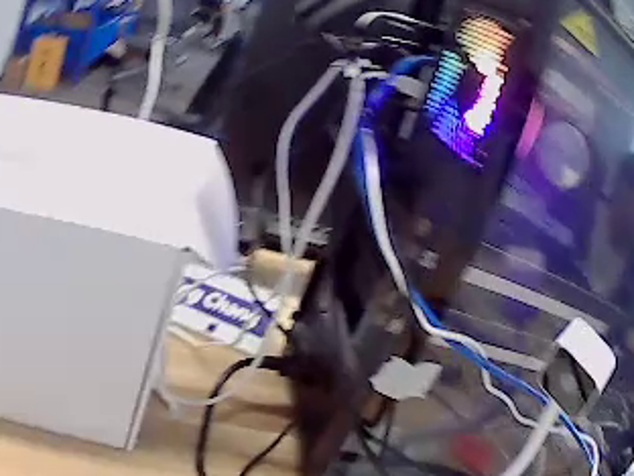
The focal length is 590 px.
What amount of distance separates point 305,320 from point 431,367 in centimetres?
20.6

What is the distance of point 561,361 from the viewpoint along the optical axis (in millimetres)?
320

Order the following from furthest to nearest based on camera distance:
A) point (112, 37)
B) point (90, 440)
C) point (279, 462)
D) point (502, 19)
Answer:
1. point (112, 37)
2. point (279, 462)
3. point (90, 440)
4. point (502, 19)

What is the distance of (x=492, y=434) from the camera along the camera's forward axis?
0.432m

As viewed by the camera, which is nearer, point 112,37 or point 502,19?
point 502,19

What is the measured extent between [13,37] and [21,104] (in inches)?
157.93

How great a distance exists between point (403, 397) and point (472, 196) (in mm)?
155

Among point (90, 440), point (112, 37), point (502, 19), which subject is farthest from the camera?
point (112, 37)

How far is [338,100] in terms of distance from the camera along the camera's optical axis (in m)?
0.461

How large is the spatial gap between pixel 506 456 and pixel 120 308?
35.7 centimetres

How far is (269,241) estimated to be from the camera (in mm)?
810

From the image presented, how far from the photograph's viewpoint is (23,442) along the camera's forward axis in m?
0.384

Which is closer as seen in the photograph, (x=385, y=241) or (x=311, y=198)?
(x=385, y=241)

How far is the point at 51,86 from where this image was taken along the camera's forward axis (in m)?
3.717

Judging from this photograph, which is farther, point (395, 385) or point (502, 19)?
point (395, 385)

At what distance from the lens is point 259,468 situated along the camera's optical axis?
1.512 ft

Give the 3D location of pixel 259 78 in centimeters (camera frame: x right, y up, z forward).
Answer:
(-4.4, 14.0, 47.4)

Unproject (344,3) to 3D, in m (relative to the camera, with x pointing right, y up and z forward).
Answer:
(0.028, 0.159, 0.338)

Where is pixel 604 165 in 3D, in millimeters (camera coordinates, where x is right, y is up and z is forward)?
(206, 61, 311)

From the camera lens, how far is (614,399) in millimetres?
438

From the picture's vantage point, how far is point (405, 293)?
34.1 centimetres

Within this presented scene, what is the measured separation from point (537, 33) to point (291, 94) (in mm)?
258

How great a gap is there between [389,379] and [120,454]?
0.223 metres
